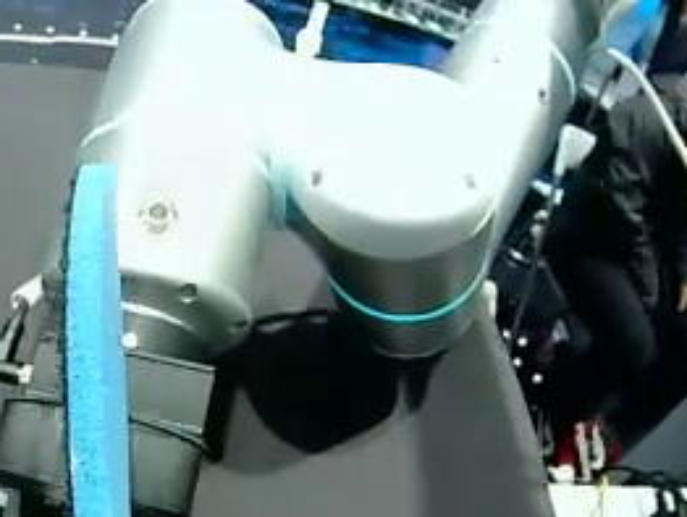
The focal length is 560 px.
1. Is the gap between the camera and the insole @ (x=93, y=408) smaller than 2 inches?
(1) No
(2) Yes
(1) No
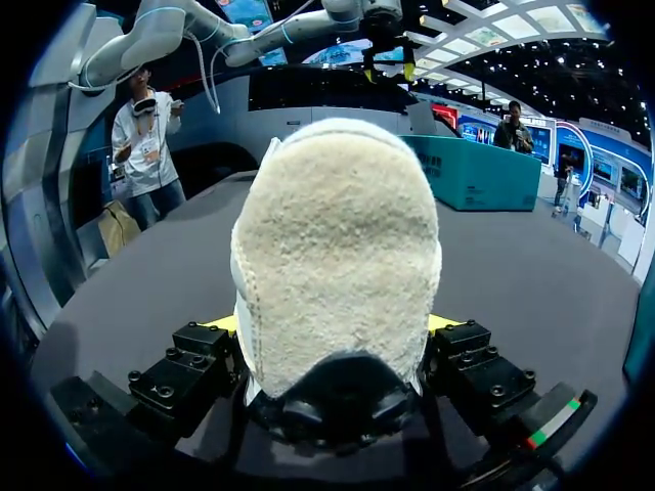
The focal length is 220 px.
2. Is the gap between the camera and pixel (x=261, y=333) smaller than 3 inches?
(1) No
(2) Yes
(2) Yes
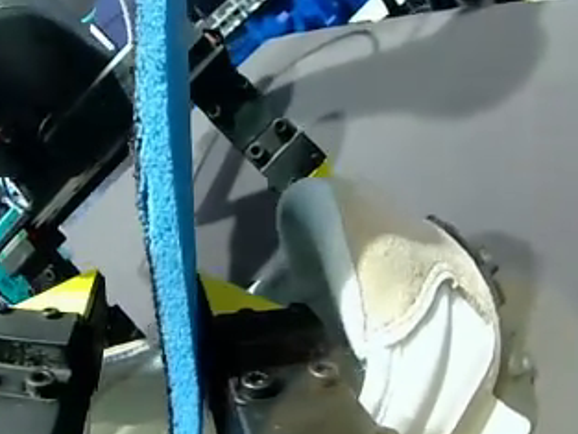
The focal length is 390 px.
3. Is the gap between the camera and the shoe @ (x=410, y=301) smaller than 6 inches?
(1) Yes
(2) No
(1) Yes
